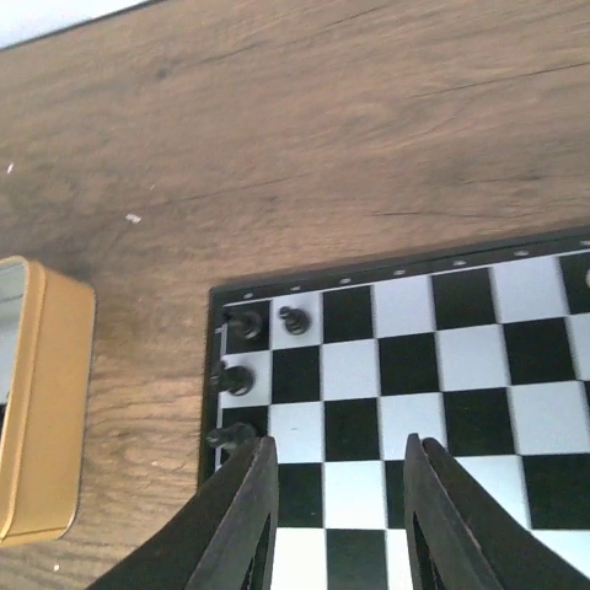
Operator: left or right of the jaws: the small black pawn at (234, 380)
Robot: left
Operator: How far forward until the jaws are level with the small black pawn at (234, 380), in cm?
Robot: roughly 14.8 cm
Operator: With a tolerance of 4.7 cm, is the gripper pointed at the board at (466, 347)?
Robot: no
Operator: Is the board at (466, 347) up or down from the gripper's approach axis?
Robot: down
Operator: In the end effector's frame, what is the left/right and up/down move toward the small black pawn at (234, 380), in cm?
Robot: 5.8 cm left and 8.4 cm down
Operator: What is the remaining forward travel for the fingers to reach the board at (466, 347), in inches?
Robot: roughly 5.4 in
